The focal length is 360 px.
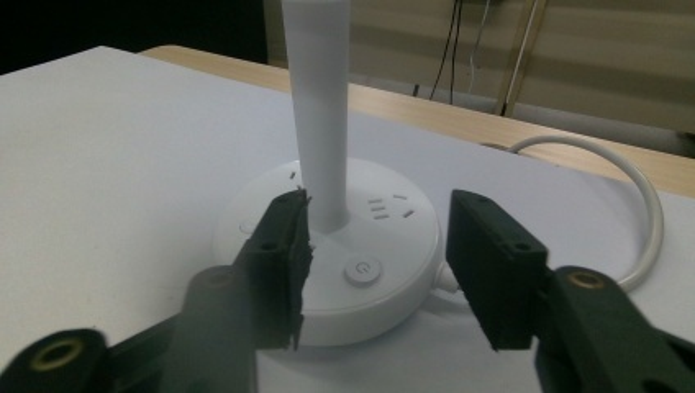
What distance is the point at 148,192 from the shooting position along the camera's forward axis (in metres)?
0.24

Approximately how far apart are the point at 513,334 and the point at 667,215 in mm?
228

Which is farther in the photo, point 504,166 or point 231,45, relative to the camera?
point 231,45

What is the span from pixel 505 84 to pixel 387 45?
0.47 meters

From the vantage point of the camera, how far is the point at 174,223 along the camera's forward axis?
0.22 metres

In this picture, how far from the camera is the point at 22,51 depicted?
0.68 m

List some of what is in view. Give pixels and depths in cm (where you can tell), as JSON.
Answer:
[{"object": "cord", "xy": [654, 210]}, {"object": "white upright stem", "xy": [317, 107], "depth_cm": 13.4}, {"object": "round power button", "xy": [361, 271], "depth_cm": 15.2}]

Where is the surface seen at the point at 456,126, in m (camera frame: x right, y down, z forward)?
(0.111, -0.071, 0.356)

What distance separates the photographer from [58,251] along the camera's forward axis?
0.20 metres

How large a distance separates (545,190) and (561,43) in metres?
1.18

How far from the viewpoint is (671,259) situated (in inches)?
7.77

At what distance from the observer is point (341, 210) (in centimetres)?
17.1

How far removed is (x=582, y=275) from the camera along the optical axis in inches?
2.62

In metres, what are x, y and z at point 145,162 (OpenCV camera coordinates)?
(-0.155, -0.027, 0.273)

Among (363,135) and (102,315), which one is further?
(363,135)

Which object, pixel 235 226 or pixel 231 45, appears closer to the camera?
pixel 235 226

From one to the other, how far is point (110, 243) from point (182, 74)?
26.6cm

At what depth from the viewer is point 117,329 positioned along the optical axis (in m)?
0.17
